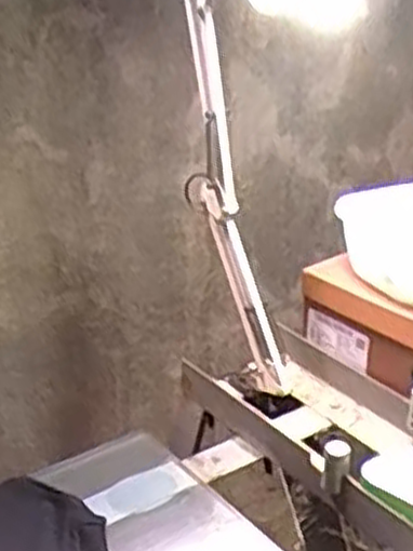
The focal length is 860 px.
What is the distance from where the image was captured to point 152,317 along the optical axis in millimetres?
1474

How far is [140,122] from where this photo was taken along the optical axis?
1.373m

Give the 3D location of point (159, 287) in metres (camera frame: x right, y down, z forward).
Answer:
(-0.079, 0.022, 1.464)

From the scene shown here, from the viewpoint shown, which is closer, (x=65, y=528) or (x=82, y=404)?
(x=65, y=528)

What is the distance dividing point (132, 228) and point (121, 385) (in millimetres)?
274

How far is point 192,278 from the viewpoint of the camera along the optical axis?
1.506 metres

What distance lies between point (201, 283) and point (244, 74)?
0.356 meters

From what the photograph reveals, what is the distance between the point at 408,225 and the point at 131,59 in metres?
0.524

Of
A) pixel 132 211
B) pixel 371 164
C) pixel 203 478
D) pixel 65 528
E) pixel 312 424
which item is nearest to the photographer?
pixel 65 528

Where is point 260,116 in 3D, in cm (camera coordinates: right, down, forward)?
(9.2, -27.0, 151.5)

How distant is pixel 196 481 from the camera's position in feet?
3.049

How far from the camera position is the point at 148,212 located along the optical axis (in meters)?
1.416

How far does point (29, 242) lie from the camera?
1295 millimetres

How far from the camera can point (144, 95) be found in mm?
1369

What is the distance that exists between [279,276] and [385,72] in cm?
42.8

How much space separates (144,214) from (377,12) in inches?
24.54

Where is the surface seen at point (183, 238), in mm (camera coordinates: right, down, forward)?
(-39, -61, 1477)

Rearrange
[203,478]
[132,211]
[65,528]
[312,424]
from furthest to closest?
1. [132,211]
2. [312,424]
3. [203,478]
4. [65,528]

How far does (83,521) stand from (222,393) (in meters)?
0.298

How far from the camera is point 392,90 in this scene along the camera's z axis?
5.542 feet

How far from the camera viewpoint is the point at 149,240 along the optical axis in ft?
4.693

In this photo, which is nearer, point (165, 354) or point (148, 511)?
point (148, 511)

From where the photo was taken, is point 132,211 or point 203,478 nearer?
point 203,478
